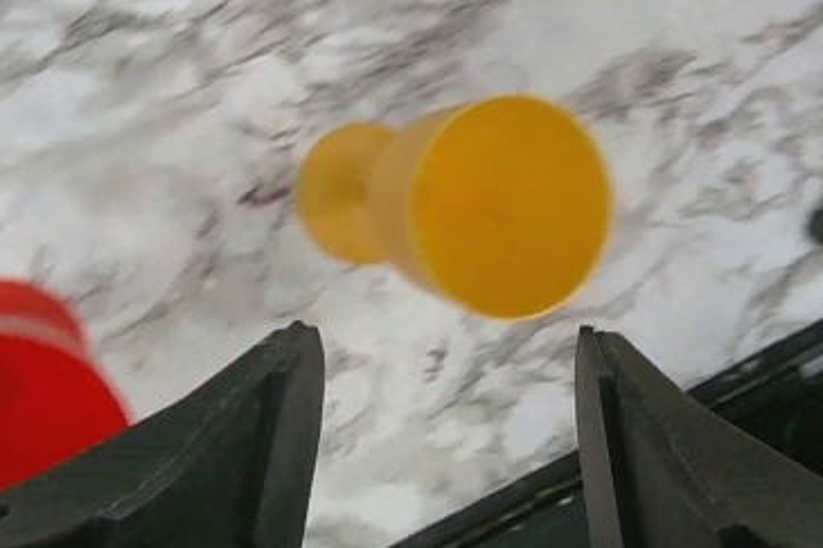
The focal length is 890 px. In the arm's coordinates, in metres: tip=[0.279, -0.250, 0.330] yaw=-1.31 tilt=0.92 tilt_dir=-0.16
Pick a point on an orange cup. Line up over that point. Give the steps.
Orange cup: at (483, 199)
Spot straight below the gripper: (162, 243)
Error right in the image ≈ 0.087 m
Error up in the image ≈ 0.022 m
Image right, in the arm's axes = (cos(yaw), sin(yaw)) = (cos(-1.31), sin(-1.31)) = (0.258, -0.966)
Image up, in the arm's axes = (-sin(yaw), cos(yaw)) = (0.966, 0.258)
Move = error right × image right + error up × image up = 0.087 × (0.258, -0.966) + 0.022 × (0.966, 0.258) = (0.044, -0.078) m
Target = tip + move = (0.279, -0.250) + (0.044, -0.078) = (0.323, -0.328) m
Distance to move = √(0.044² + (-0.078)²) = 0.090 m
Lined up before moving (within 0.02 m)? 0.090 ≥ 0.02, so no
